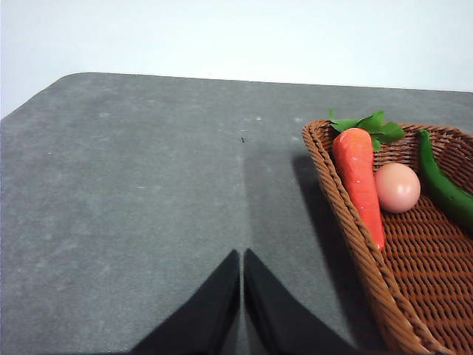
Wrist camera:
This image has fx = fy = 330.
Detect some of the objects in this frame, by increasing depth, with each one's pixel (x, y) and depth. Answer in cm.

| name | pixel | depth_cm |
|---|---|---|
| brown wicker basket | [419, 289] | 25.5 |
| pink egg | [397, 186] | 31.2 |
| green cucumber | [457, 203] | 31.8 |
| orange carrot | [352, 149] | 33.3 |

